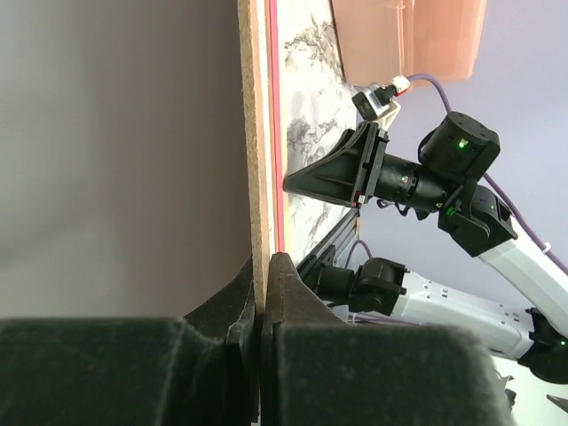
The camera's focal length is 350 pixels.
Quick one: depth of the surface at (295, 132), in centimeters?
47.7 centimeters.

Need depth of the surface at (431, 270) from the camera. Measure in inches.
33.5 inches.

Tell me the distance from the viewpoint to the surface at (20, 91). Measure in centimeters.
16.6 centimeters.

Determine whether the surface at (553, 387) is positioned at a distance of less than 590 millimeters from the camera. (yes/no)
No.

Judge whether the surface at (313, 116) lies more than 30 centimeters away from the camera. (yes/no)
Yes.

